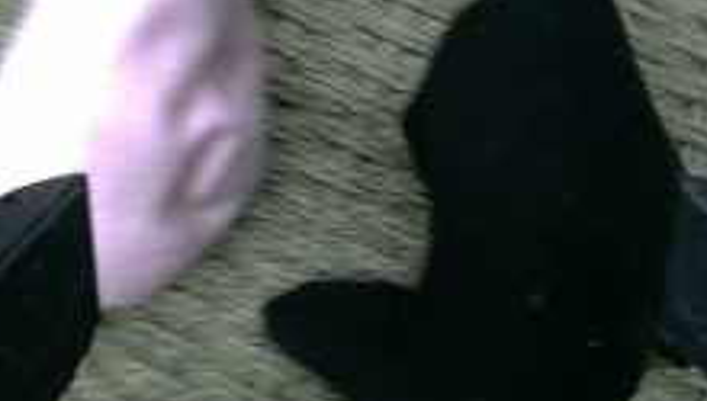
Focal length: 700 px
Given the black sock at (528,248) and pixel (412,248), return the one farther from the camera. pixel (412,248)
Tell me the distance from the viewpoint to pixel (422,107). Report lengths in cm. ~17.7 cm
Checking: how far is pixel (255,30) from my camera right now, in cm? ~15.8 cm
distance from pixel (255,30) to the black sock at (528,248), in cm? ~7.9 cm
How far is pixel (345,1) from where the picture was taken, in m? ~0.185 m
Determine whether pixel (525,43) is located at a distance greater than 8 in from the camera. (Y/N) N
